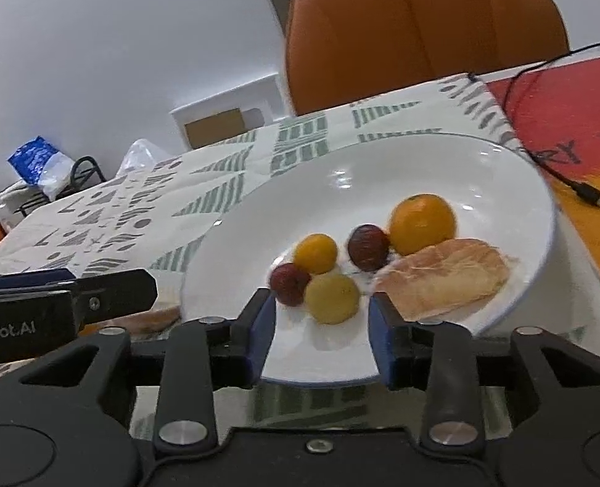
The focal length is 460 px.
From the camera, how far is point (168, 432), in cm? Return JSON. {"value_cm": 6.0}
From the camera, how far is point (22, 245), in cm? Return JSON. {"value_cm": 53.6}
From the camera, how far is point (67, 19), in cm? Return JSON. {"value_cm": 156.7}
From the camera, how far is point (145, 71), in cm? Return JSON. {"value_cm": 168.7}
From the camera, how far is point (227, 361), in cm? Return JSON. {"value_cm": 9.5}
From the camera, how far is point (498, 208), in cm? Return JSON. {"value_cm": 23.7}
